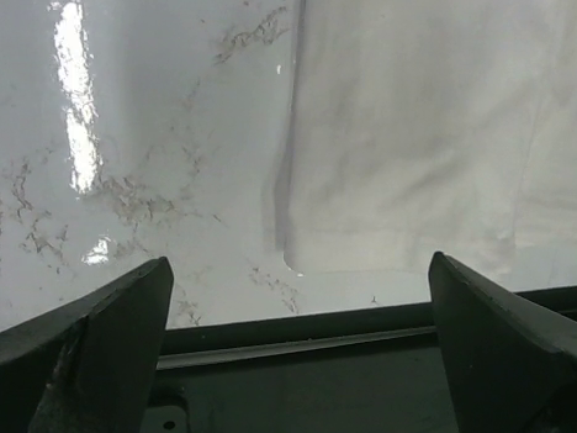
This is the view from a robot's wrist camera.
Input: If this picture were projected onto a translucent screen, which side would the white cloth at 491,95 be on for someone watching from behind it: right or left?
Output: left
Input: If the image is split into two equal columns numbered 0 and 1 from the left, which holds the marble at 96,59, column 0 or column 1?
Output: column 0
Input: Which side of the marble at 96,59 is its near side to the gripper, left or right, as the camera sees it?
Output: right
